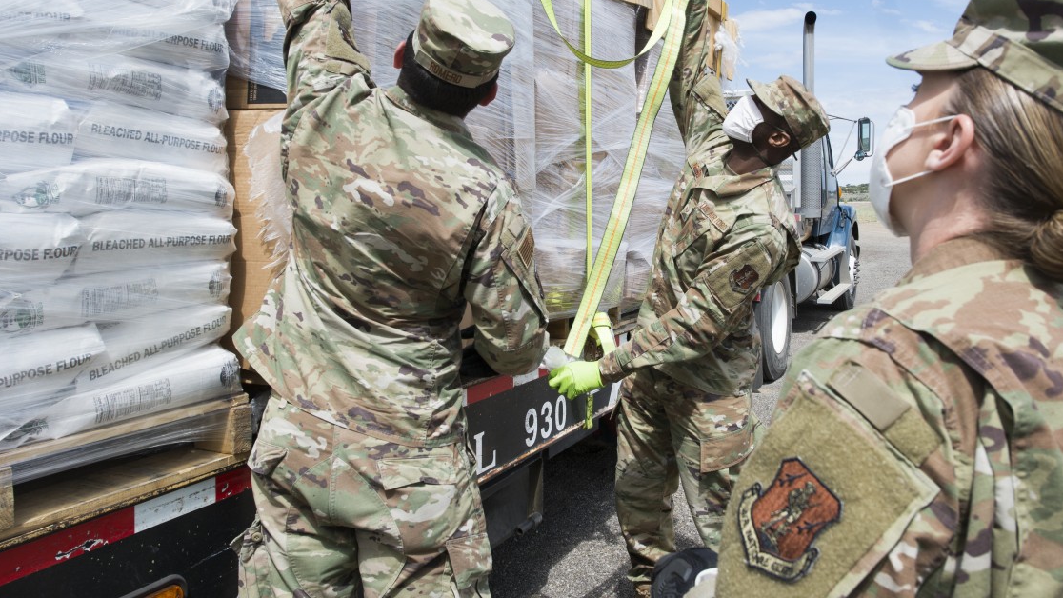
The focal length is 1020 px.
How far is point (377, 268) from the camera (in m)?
2.250
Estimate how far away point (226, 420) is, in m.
2.329
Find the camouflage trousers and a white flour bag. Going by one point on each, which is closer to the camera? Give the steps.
Camouflage trousers: pixel (675, 456), depth ≈ 327.8 cm
White flour bag: pixel (139, 394), depth ≈ 218.3 cm
Depths: 218.3 < 327.8
Closer: white flour bag
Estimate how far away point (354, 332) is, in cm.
226.9
